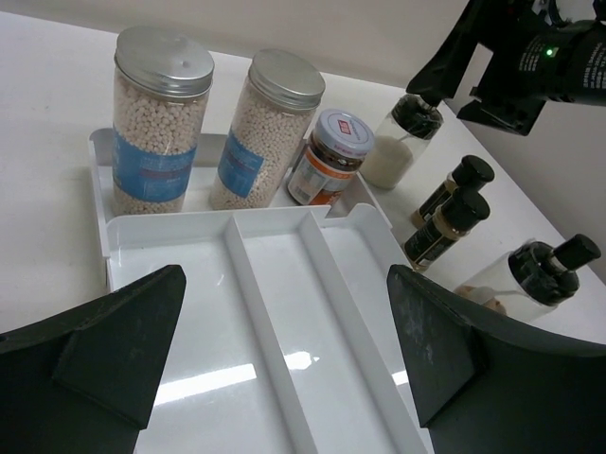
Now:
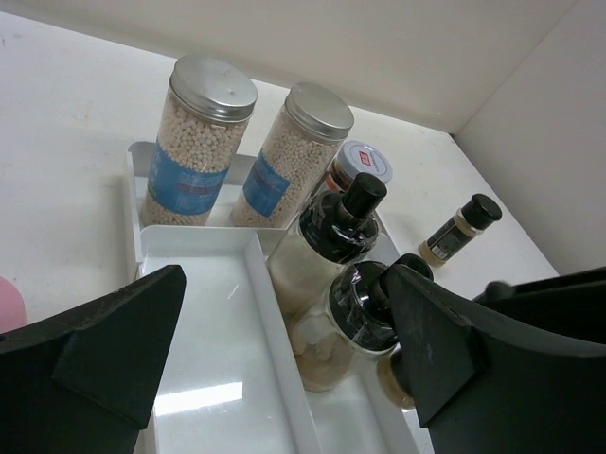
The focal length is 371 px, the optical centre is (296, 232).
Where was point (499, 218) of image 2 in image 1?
[491, 179]
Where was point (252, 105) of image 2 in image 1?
[209, 77]
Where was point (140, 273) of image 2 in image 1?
[111, 268]
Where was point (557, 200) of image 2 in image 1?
[553, 157]
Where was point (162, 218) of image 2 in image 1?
[132, 207]
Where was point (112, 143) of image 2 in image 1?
[76, 133]
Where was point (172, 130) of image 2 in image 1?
[125, 111]
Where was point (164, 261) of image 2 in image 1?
[140, 253]
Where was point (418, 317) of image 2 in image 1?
on the gripper
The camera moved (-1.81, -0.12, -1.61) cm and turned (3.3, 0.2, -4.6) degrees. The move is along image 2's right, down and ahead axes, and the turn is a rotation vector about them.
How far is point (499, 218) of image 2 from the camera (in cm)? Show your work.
Match in image 1: (491, 179)
Lens distortion: small
With the camera's turn undone = (491, 179) rotated by (-3.3, -0.2, 4.6) degrees = (491, 216)
Disparity in x = 491 - 499 = -8 px, too small to triangulate
Depth by eye ~ 42.6 cm
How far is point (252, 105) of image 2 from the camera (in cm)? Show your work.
Match in image 1: (209, 77)
Lens distortion: small
With the camera's turn undone = (209, 77) rotated by (-3.3, -0.2, 4.6) degrees = (221, 95)
Disparity in x = 221 - 252 = -31 px
Pixels from centre = 221 - 296 = -75 px
Depth = (focal length * move right - pixels from centre * move ahead) / disparity = (371 * (-1.81) - (-75) * (-1.61)) / (-31) = (-671.51 - 120.75) / (-31) = -792.26 / (-31) = 25.6 cm
